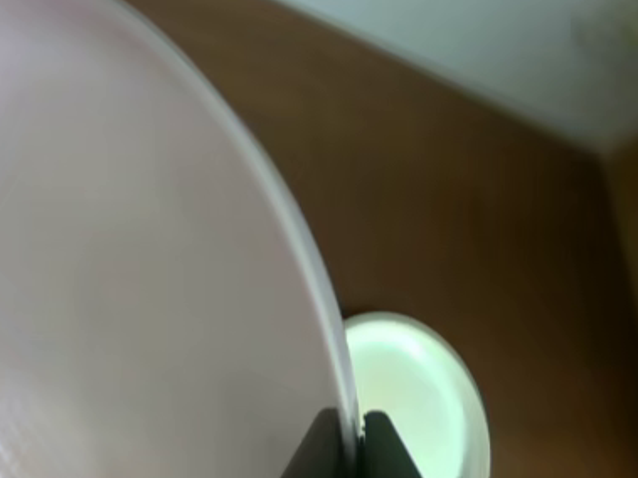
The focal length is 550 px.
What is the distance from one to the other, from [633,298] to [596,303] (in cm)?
7.7

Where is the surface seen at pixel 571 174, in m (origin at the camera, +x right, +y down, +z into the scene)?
(0.331, -0.085, 0.696)

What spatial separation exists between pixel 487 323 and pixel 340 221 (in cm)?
17.9

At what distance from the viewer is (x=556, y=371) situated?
0.544m

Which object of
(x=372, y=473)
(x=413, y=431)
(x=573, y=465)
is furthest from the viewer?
(x=573, y=465)

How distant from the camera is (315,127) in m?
0.525

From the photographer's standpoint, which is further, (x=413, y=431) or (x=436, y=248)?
(x=436, y=248)

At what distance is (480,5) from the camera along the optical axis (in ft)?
1.875

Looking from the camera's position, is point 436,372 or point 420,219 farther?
point 420,219

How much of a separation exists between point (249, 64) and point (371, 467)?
0.492 metres

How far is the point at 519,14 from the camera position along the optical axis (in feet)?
1.898

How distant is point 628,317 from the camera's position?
635 mm

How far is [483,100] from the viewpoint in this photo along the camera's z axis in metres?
0.667

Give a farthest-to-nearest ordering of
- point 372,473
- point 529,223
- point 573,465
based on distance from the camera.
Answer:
point 529,223 → point 573,465 → point 372,473

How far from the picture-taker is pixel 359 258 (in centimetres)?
48.6

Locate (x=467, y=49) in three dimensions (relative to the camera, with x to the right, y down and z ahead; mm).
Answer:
(174, -222, 628)

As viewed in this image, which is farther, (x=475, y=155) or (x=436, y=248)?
(x=475, y=155)

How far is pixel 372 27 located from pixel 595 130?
1.213ft

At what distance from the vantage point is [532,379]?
52.5 centimetres

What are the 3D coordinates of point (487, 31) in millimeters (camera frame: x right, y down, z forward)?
(190, -234, 602)

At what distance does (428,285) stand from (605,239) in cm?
31.1

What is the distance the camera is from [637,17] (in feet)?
1.880

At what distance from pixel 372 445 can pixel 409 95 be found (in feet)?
1.870
